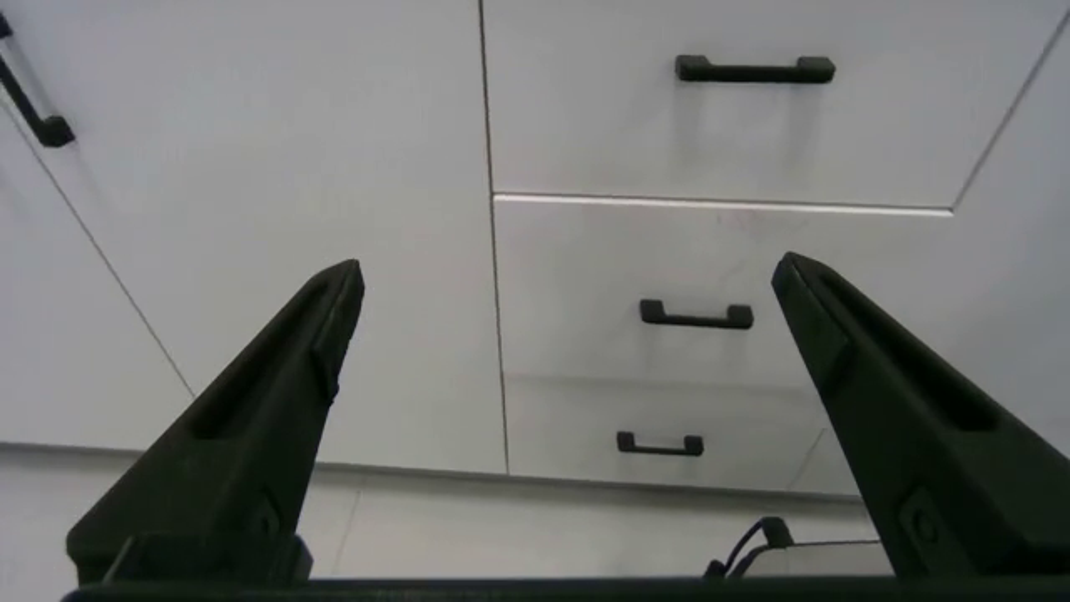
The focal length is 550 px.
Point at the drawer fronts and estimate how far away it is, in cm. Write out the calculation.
Position in the image: (719, 101)
Endpoints: (495, 103), (1007, 103)
Size in pixels = 1007 - 495 = 512 px
Physical size ≈ 36.1 cm
Depth = focal length · physical size / size in pixels = 550 · 36.1 / 512 = 38.8 cm
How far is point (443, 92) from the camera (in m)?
0.39
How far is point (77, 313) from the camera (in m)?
0.55
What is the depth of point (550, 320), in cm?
51.9
